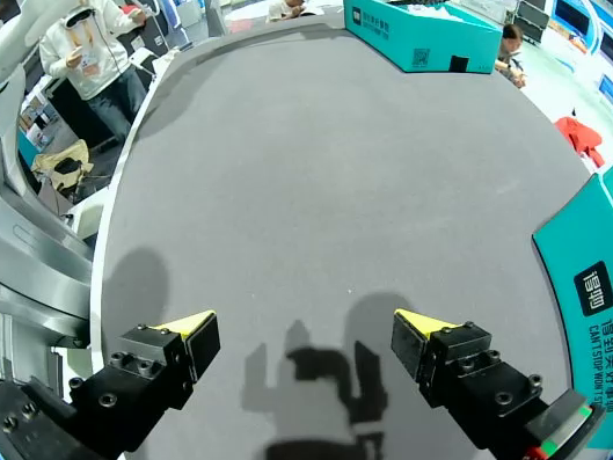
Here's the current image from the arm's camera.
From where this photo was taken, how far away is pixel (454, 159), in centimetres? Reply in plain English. The distance between the lens and pixel (454, 159) is 29.6 cm.
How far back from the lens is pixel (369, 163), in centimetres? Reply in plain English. The camera sees pixel (369, 163) at a depth of 30.7 cm.
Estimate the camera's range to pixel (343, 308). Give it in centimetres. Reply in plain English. The z-distance from the camera to pixel (343, 308) is 23.1 cm.
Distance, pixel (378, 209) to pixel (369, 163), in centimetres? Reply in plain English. The vector from pixel (378, 209) to pixel (369, 163) has a length of 7.0 cm.
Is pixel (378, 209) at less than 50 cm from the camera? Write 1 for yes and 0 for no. 1
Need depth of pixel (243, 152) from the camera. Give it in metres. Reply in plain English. The distance between the lens and pixel (243, 152) is 0.347 m.
